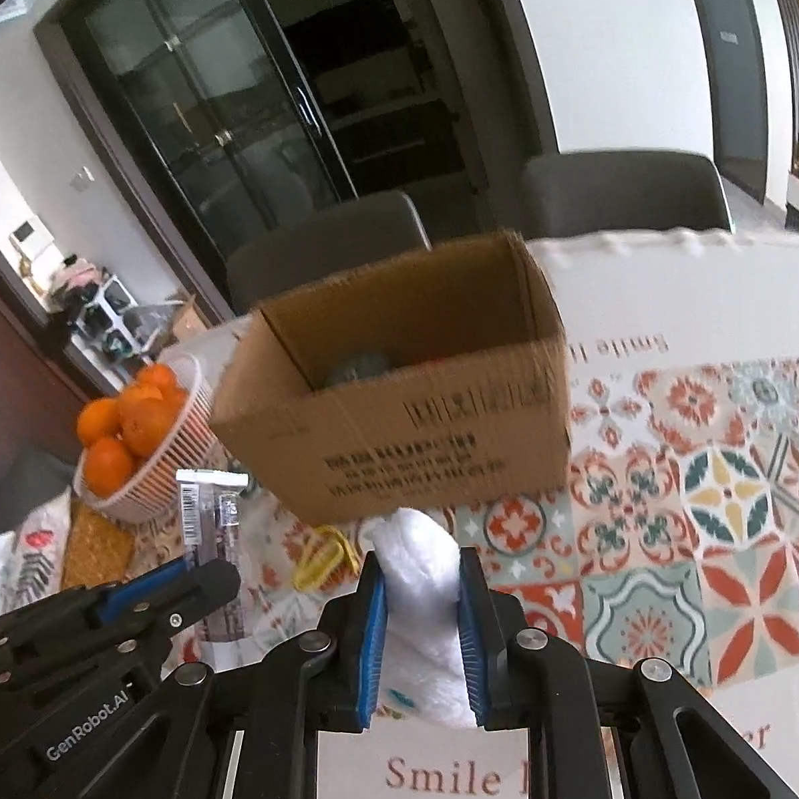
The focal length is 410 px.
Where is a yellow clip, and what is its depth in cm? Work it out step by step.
Pixel: (329, 548)
Edges: (295, 567), (350, 543)
Size in pixels = sqrt((350 - 295)^2 + (567 - 543)^2) = 60 px
Real size ≈ 4.9 cm
Distance = focal length * real size / size in pixels = 410 * 4.9 / 60 = 33.5 cm
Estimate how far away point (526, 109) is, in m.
0.954
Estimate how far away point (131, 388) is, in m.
0.422
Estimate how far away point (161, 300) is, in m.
1.504
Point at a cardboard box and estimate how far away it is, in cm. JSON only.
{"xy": [470, 413], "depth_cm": 23.4}
